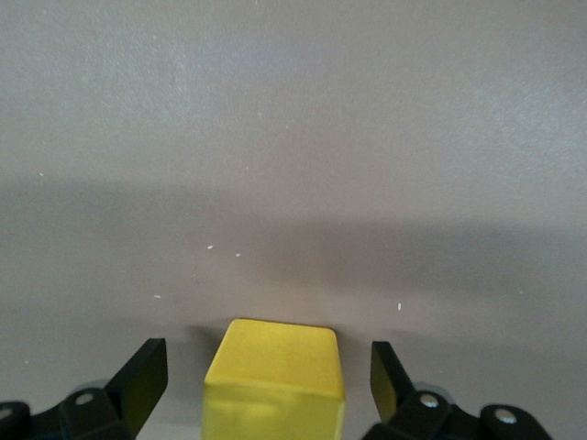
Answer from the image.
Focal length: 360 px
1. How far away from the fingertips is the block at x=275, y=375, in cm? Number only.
4.4
